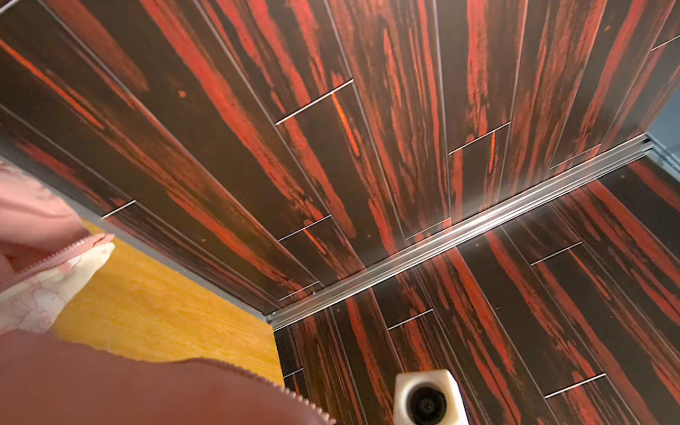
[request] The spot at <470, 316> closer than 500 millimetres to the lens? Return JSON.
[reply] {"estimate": false}
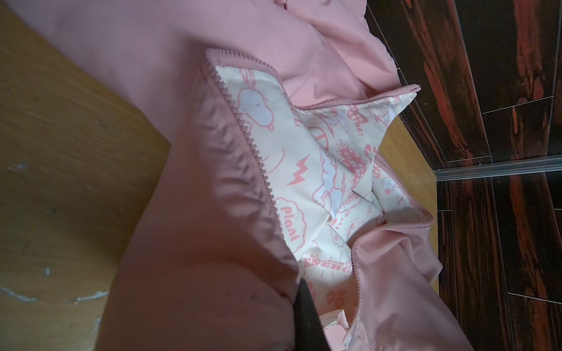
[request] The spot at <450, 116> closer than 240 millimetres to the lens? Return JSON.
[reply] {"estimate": false}
